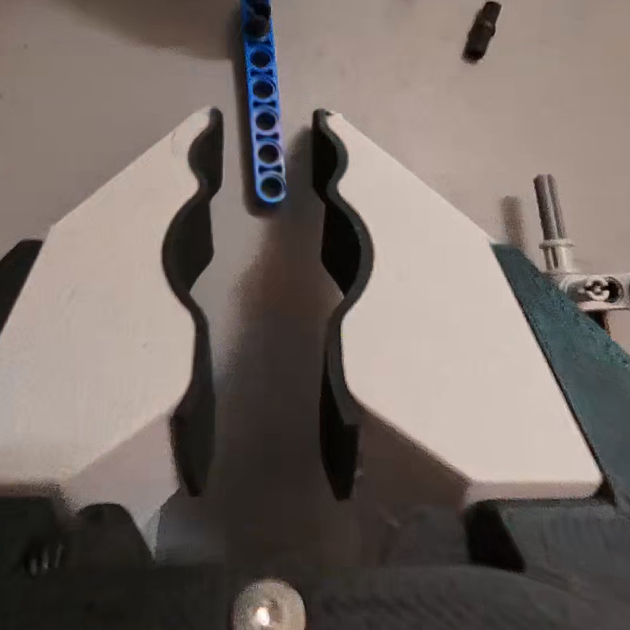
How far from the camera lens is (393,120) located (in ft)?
0.51

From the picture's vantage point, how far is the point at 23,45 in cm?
14.1

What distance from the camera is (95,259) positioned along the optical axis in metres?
0.09

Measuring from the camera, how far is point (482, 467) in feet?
0.23

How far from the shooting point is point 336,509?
14.9 cm

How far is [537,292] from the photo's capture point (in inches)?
3.52

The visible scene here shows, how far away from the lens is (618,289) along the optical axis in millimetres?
147

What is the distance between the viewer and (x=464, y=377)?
7.8 cm

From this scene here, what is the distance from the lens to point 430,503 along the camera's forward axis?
0.241 ft
